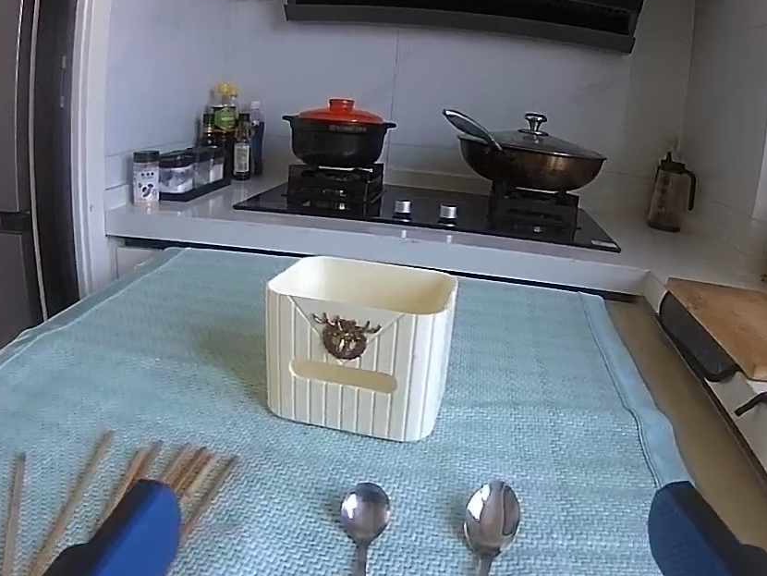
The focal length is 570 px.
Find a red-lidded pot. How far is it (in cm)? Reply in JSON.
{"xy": [341, 131], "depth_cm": 114.0}
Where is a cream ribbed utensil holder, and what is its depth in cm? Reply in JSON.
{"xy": [361, 354], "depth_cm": 47.8}
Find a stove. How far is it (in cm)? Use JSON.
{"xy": [421, 211], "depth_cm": 113.5}
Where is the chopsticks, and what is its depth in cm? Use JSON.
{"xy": [89, 474], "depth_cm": 40.1}
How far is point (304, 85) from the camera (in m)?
1.434
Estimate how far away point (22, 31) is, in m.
0.827
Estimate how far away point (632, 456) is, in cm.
50.6
